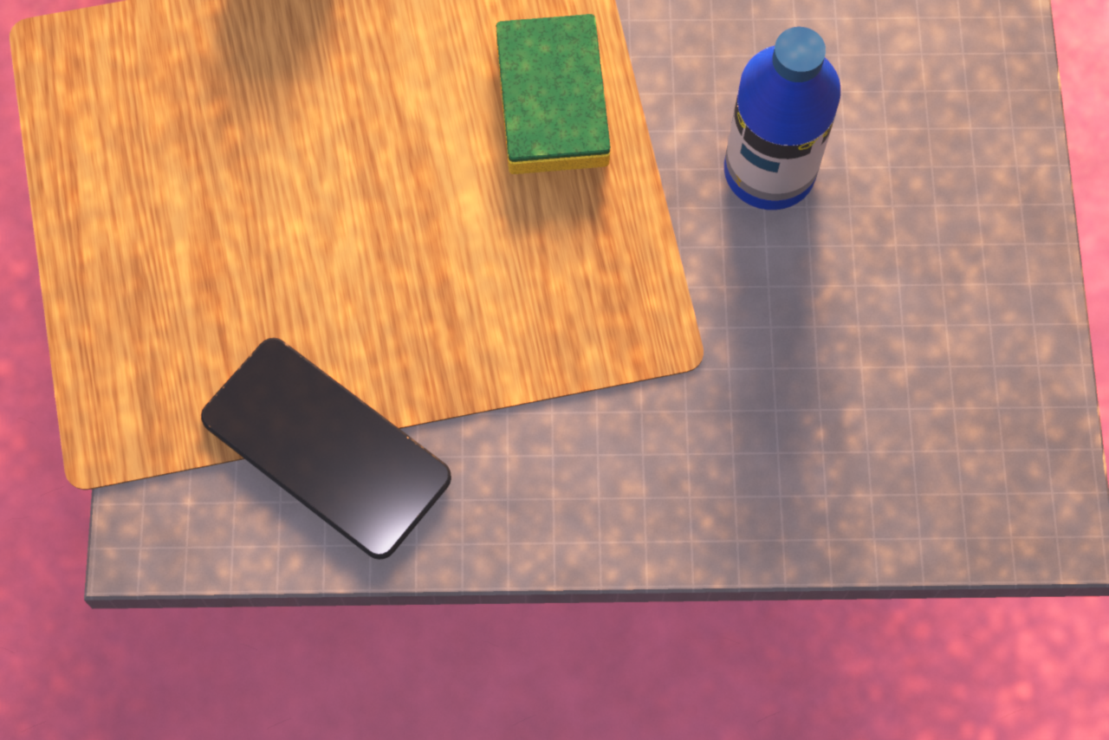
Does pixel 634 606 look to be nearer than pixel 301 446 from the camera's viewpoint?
No

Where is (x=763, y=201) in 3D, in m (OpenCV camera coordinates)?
(0.136, -0.110, 1.245)

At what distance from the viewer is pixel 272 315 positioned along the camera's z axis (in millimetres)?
1225

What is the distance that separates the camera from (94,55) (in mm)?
1289

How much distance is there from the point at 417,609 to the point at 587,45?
28.88 inches

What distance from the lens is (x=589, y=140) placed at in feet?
4.074

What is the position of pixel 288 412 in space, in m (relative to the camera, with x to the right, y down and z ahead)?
(-0.166, 0.026, 1.194)

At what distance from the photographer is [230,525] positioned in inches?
46.45

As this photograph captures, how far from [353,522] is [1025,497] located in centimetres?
41.6

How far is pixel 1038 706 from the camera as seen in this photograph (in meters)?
1.801

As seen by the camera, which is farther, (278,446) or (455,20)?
(455,20)

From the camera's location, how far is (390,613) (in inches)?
71.96

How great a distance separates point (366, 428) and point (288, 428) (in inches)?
1.91

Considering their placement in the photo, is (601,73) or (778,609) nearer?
(601,73)

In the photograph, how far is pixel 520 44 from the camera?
1266mm

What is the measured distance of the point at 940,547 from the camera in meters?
1.178

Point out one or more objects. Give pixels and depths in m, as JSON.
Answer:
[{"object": "sponge", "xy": [553, 94], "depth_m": 1.253}, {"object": "bottle", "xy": [781, 121], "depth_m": 1.149}]

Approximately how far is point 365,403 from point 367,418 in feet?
0.034
